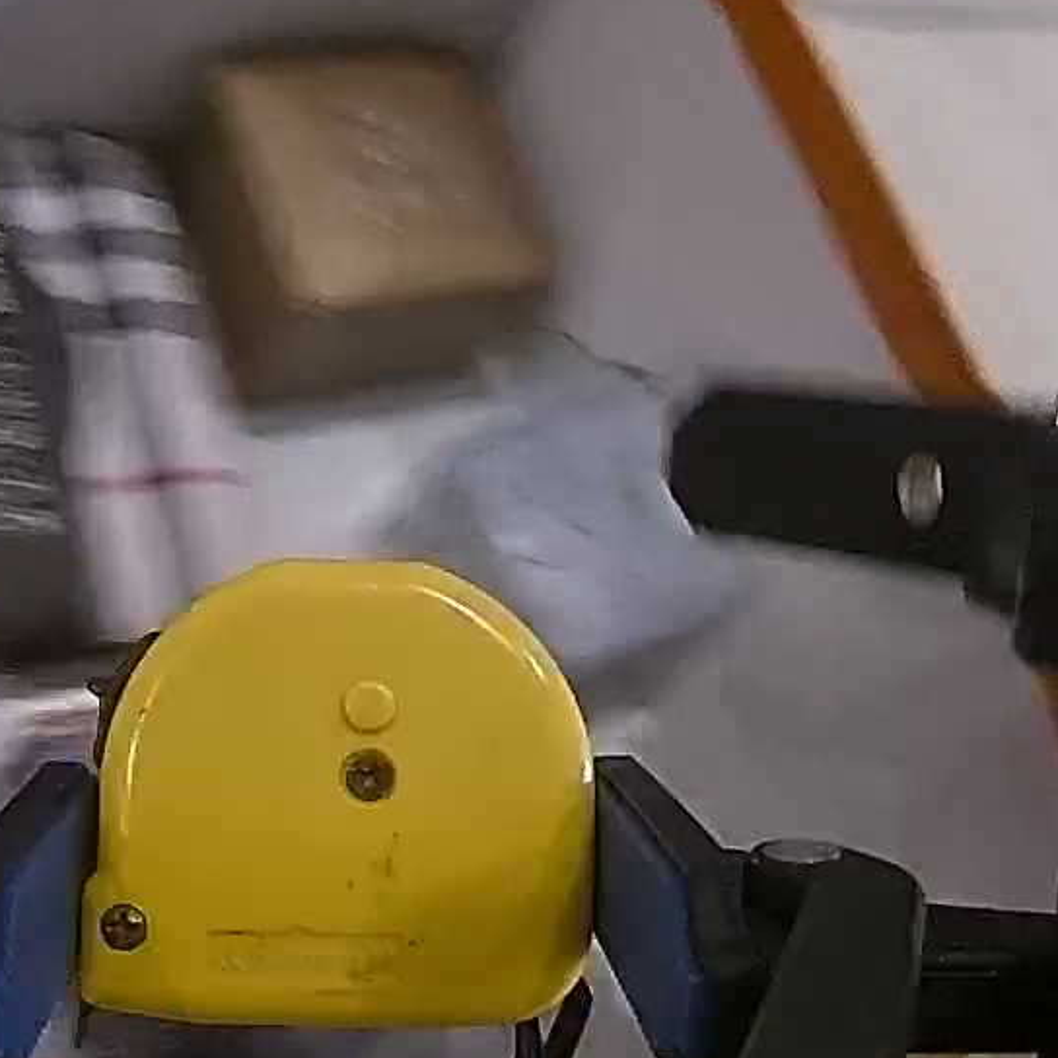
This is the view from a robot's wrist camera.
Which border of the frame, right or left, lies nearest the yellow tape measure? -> left
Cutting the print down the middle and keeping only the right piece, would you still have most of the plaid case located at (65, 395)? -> no
